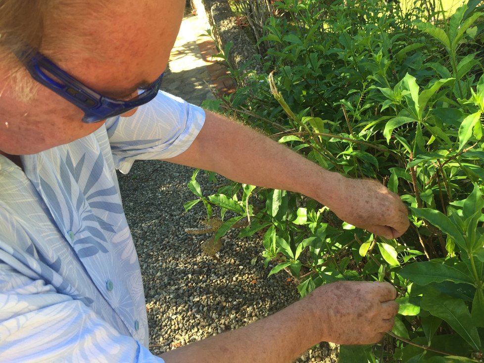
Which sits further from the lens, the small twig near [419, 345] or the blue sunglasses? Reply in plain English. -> The small twig, by depth.
